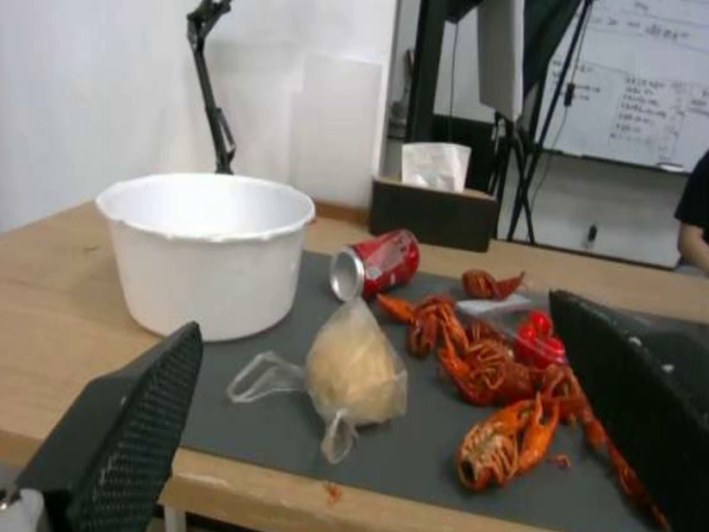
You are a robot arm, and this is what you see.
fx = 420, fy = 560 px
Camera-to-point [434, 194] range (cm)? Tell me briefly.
Estimated at 77.5cm.
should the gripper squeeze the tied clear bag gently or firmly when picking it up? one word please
gently
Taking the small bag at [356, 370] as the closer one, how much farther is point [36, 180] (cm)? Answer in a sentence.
Depth difference is 65.2cm.
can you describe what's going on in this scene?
a gripper with two black textured fingers is over a wooden table with a dark grey mat on it. there's a messy pile of red crayfish shells, a red can on its side, a tied clear bag with something pale in it and a big white tub. behind them are a tissue box, some stands and a whiteboard with writing on it.
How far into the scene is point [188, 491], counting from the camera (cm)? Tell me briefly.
Roughly 28.8cm.
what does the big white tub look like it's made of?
white plastic
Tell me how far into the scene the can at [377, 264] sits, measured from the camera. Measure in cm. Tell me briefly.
Roughly 54.3cm.
